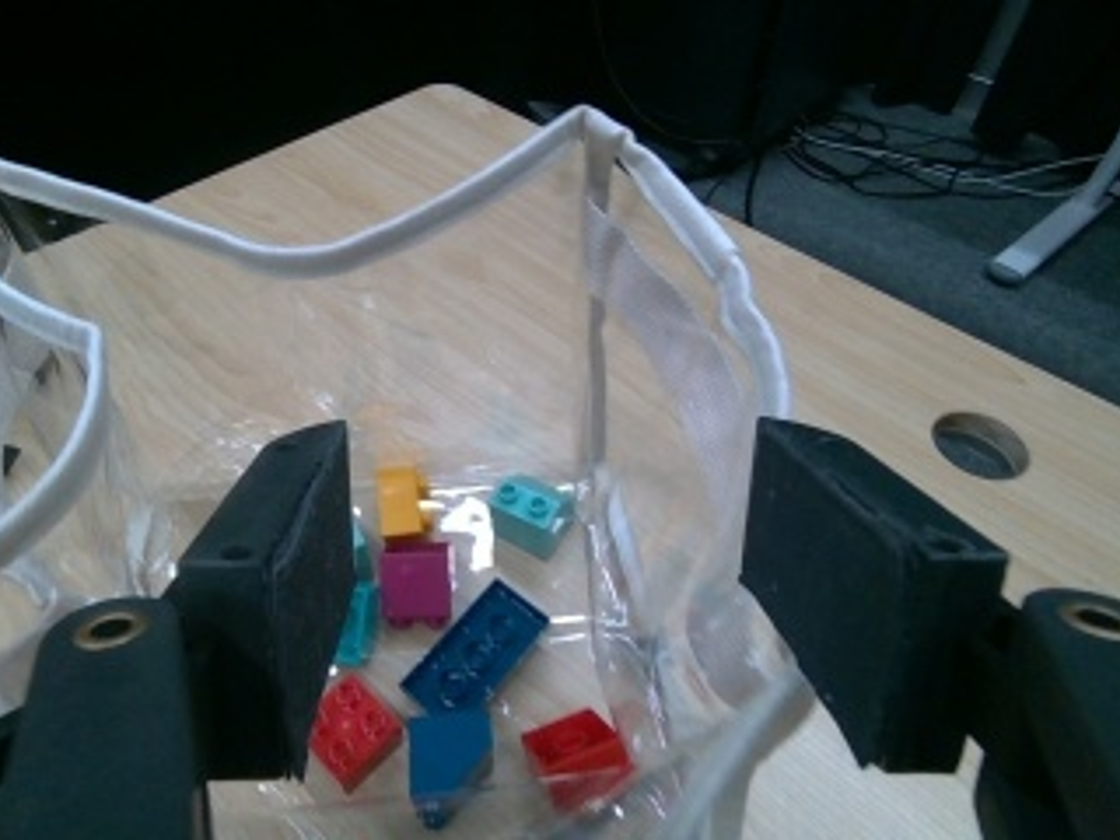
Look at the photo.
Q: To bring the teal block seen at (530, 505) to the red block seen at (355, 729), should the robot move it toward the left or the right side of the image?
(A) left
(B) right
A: (A) left
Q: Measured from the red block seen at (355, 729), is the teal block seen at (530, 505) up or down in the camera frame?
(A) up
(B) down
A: (A) up
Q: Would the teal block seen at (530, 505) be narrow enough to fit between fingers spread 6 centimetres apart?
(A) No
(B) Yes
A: (B) Yes
